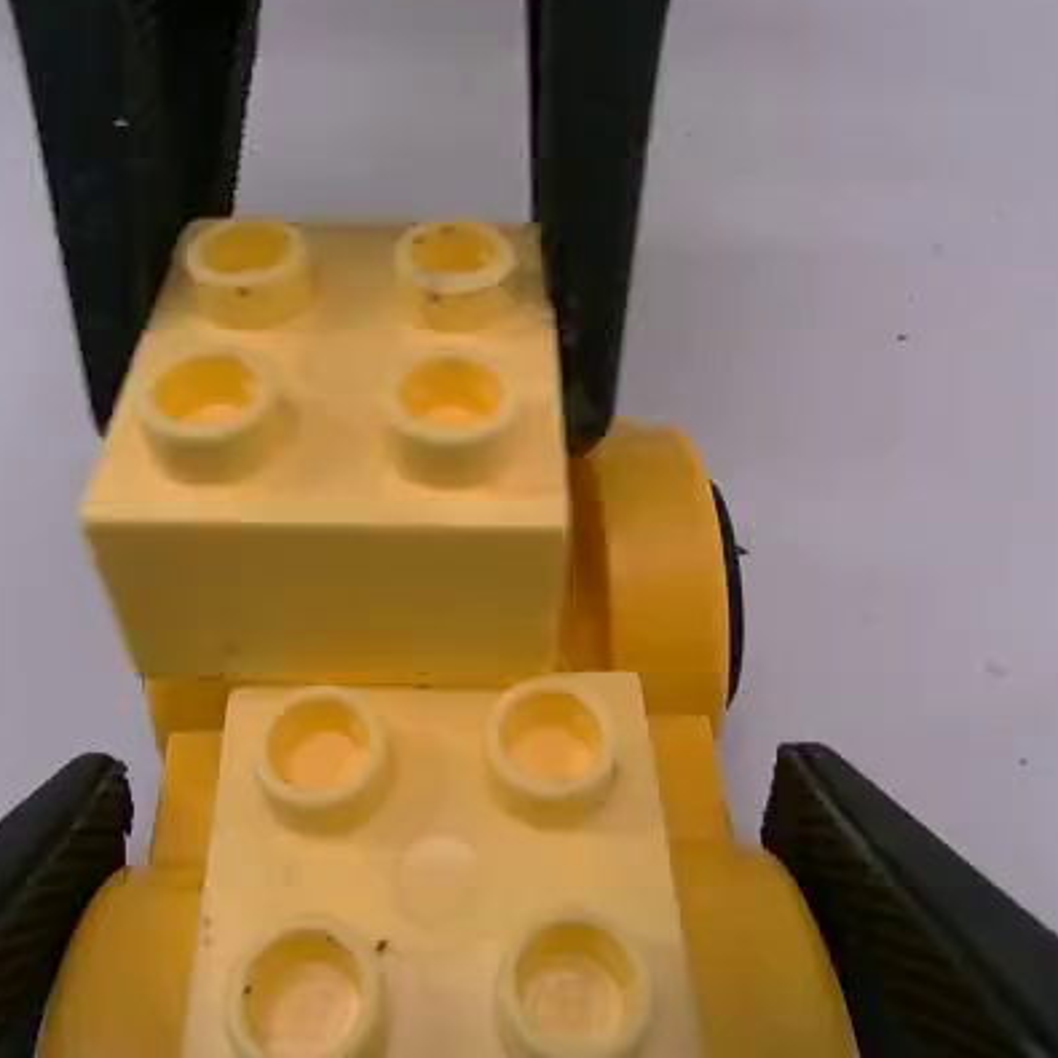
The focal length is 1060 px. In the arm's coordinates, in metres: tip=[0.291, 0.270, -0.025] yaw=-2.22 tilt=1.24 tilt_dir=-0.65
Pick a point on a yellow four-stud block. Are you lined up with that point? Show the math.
Yellow four-stud block: pixel (336, 590)
Going straight down, the gripper lands at: (466, 812)
Gap right in the picture ≈ -0.008 m
Gap up in the picture ≈ 0.001 m
Picture right, in the arm's axes = (cos(yaw), sin(yaw)) = (cos(-2.22), sin(-2.22)) = (-0.605, -0.797)
Picture up, in the arm's axes = (-sin(yaw), cos(yaw)) = (0.797, -0.605)
Move = gap right × picture right + gap up × picture up = -0.008 × (-0.605, -0.797) + 0.001 × (0.797, -0.605) = (0.006, 0.006) m
Goal = tip + move = (0.291, 0.270) + (0.006, 0.006) = (0.297, 0.276) m
Distance to move = √(0.006² + 0.006²) = 0.008 m
Lined up (within 0.02 m)? 0.008 < 0.02, so yes
